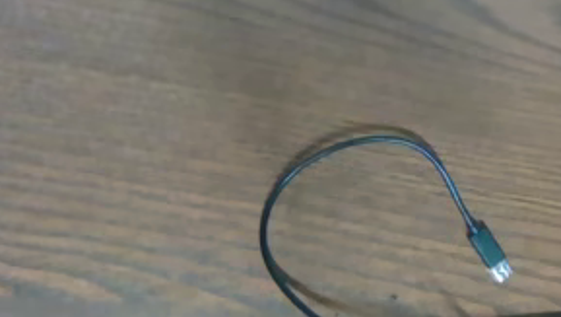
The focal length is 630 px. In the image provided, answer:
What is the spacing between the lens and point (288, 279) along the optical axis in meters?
0.412

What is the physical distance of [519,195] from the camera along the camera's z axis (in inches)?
17.26

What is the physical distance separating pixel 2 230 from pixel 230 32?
7.33 inches

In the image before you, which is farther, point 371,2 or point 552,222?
point 371,2

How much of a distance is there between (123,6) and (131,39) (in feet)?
0.077

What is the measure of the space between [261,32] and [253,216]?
0.423 feet

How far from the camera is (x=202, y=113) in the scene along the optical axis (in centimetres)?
43.7

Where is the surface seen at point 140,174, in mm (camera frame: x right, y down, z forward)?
(-84, 11, 424)

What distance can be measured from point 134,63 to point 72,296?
15.1 cm

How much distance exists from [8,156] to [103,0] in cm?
11.6

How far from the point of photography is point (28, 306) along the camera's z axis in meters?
0.399

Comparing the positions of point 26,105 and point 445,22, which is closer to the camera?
point 26,105

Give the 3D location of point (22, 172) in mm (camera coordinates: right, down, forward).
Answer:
(-150, 10, 419)

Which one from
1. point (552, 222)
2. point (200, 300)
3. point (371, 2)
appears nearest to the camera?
point (200, 300)

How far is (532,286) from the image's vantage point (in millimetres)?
421

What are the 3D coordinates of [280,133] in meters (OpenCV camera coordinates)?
(0.002, -0.016, 0.438)

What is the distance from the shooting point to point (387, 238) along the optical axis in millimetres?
424

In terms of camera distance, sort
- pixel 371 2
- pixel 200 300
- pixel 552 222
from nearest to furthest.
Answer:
pixel 200 300
pixel 552 222
pixel 371 2

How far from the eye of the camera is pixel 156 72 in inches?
17.42

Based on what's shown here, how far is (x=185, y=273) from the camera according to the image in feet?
1.343

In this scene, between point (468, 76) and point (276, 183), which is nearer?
point (276, 183)

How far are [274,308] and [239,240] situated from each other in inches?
1.93

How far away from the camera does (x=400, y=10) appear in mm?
469
